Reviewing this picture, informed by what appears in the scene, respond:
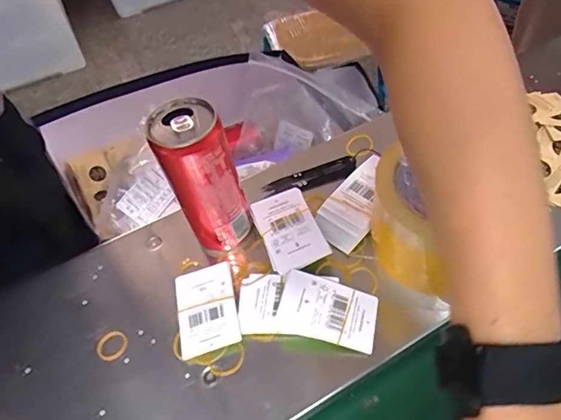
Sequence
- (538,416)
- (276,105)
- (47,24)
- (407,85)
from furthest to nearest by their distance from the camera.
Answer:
(47,24) → (276,105) → (407,85) → (538,416)

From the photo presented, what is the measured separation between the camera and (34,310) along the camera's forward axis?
1.463 ft

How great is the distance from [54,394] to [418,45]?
1.230 ft

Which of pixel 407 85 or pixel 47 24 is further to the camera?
pixel 47 24

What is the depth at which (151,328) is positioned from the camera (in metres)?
0.42

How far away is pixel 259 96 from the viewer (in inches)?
27.57

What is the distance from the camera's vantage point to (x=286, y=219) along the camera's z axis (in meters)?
0.44

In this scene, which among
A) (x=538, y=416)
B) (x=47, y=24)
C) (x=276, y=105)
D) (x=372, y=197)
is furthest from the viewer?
(x=47, y=24)

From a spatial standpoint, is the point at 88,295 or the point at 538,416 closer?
the point at 538,416

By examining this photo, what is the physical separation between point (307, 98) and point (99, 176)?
1.099ft

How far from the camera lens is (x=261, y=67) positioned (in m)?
0.69

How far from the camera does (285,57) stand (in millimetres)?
685

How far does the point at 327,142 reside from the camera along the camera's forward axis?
623mm

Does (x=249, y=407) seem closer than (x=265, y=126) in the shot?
Yes

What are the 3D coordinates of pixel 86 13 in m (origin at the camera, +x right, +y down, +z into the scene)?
(-0.869, -0.893, 2.186)

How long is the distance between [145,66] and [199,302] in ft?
6.04

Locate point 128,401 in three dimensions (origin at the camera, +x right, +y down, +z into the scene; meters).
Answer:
(-0.117, 0.149, 0.384)

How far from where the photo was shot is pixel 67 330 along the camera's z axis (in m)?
0.43

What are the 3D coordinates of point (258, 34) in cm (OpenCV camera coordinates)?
(-9.1, -76.3, 201.2)

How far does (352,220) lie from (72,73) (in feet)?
6.04

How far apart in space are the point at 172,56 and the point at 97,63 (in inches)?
11.93

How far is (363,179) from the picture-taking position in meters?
0.46

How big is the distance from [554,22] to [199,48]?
5.323 feet
